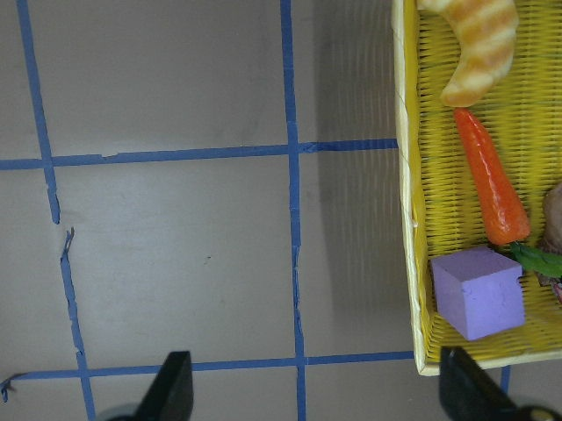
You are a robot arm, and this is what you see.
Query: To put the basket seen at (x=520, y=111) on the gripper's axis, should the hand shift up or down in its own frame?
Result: up
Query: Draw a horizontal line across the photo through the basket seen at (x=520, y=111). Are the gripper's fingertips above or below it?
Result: below
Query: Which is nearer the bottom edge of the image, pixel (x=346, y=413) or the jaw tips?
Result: pixel (x=346, y=413)
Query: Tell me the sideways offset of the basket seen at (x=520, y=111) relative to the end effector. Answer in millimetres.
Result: right by 221
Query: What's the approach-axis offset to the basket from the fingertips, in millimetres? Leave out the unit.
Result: 250
